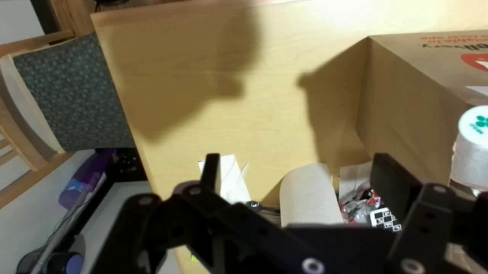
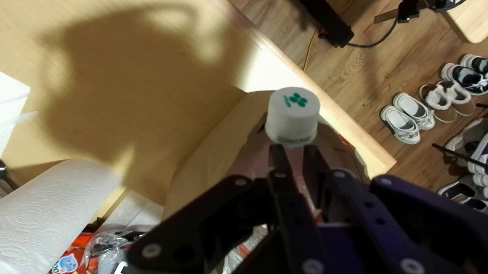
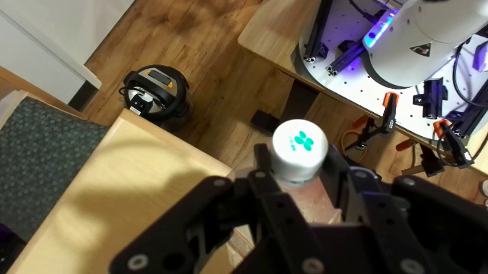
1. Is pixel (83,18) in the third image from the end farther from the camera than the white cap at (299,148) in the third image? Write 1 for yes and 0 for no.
1
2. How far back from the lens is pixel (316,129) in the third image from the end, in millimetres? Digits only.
634
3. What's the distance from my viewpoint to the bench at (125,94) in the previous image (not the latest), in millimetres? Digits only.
518
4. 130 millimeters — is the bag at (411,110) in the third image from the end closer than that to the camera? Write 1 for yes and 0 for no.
0
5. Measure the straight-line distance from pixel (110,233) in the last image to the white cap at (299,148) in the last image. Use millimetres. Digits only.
581
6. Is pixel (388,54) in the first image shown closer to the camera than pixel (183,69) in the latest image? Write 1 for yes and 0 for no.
1
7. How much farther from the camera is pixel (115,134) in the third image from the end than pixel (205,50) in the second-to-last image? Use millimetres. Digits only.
574
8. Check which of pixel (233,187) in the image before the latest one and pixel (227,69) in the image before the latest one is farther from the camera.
pixel (227,69) in the image before the latest one
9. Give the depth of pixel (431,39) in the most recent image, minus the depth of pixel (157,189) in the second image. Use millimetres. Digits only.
-87
